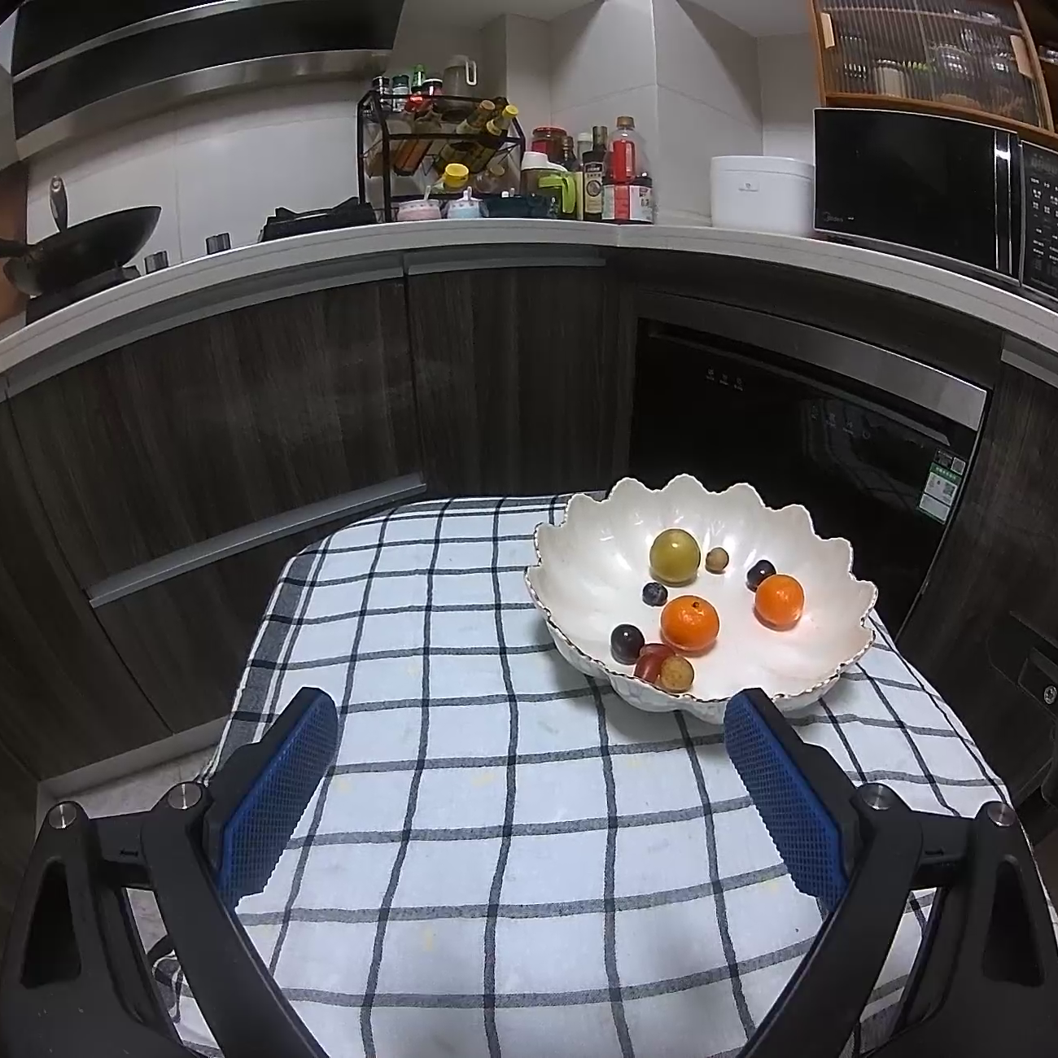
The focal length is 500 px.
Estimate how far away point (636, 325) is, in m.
0.816
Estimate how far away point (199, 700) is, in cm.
72.5
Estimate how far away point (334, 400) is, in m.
0.650
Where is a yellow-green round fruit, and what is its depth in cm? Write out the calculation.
Location: (674, 553)
Opposite edges: (649, 557), (701, 557)
Apparent span = 701 - 649 = 52 px
True span ~ 4.8 cm
Distance = focal length * true span / apparent span = 500 * 4.8 / 52 = 46.2 cm
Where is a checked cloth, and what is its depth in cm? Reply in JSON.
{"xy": [520, 865], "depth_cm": 25.0}
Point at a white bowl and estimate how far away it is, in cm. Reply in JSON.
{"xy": [588, 574], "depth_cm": 45.4}
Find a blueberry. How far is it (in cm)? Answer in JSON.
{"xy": [624, 644], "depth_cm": 36.9}
